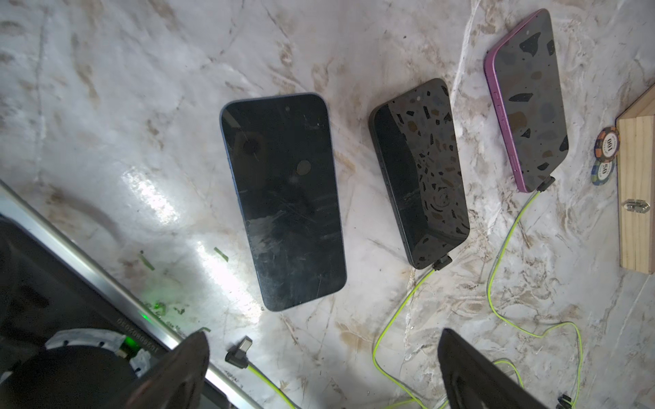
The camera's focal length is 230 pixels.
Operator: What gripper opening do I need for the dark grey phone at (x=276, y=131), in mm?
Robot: Close to 69 mm.
